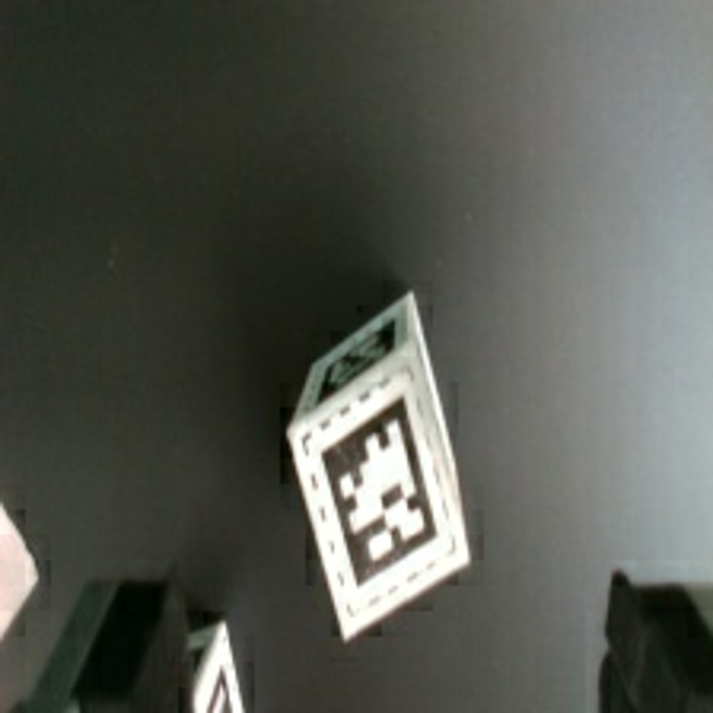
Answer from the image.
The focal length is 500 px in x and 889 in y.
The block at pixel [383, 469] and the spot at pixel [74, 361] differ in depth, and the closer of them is the block at pixel [383, 469].
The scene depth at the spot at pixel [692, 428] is 13.3 cm.
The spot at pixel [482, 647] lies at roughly 14.7 cm from the camera.
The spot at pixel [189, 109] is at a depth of 13.2 cm.
